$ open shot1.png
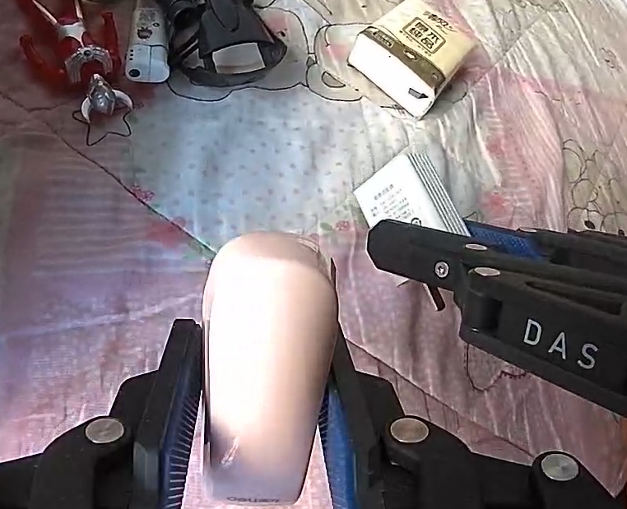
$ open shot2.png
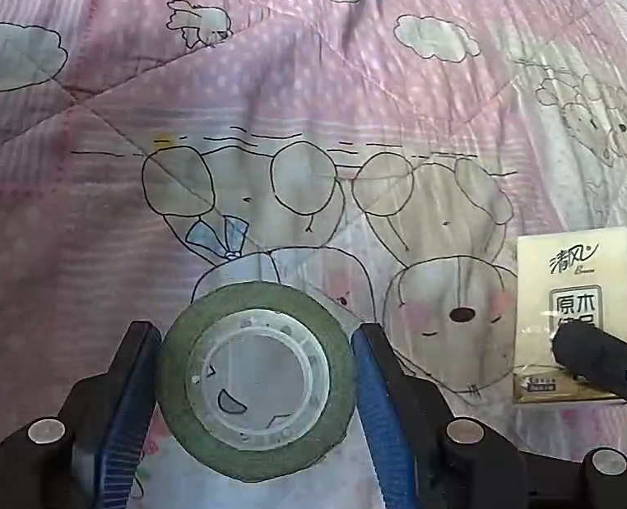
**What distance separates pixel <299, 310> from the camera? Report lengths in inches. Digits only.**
4.9

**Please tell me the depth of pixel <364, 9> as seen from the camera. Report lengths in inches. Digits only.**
11.6

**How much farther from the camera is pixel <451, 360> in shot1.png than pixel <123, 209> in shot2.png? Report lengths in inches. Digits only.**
1.4

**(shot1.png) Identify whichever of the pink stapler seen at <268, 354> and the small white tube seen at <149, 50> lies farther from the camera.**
small white tube

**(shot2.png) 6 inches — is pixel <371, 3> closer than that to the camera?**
No.

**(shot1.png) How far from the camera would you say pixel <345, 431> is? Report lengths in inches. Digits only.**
3.4

